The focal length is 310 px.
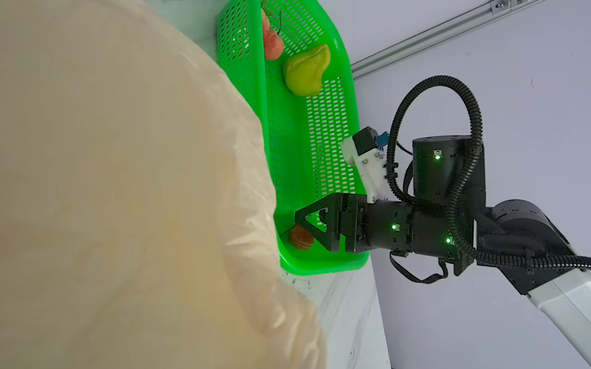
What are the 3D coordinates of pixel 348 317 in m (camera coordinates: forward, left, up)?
(0.585, -0.102, -0.238)

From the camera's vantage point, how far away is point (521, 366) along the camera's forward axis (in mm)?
631

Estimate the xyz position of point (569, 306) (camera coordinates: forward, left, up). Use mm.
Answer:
(281, -257, -107)

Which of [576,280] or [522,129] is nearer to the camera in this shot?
[576,280]

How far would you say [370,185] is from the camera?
0.391 metres

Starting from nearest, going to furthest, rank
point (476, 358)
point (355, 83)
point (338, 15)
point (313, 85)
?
point (313, 85) < point (338, 15) < point (476, 358) < point (355, 83)

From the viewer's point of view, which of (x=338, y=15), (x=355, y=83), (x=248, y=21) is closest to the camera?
(x=248, y=21)

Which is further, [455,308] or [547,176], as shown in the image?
[455,308]

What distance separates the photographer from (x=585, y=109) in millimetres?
583

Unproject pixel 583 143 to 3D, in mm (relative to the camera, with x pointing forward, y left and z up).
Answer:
(583, -553, 73)

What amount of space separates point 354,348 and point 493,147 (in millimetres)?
489

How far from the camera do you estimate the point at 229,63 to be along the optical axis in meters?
0.375

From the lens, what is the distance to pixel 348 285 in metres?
0.611

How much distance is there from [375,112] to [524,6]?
352 millimetres

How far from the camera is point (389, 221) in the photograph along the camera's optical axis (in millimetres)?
355

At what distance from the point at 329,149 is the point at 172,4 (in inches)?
11.64

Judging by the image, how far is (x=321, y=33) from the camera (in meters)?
0.507

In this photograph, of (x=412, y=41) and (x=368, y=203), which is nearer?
(x=368, y=203)

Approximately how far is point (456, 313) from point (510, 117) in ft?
1.382

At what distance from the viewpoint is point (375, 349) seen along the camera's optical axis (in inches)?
26.04

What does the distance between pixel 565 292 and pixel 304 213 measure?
0.281 m

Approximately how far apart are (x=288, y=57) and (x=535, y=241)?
16.85 inches

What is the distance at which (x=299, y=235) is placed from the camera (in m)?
0.445
